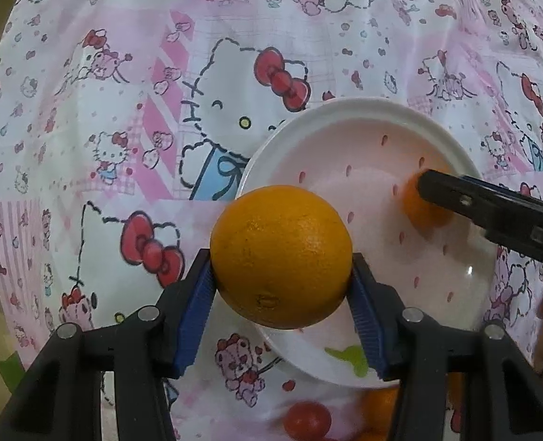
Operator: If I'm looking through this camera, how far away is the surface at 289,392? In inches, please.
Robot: 6.8 inches
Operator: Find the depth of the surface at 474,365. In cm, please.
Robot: 5.9 centimetres
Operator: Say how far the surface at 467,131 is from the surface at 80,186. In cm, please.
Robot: 31.2 centimetres
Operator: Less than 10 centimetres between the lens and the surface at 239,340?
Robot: No
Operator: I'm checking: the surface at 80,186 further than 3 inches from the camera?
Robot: Yes
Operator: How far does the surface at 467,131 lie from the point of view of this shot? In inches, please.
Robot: 8.4 inches
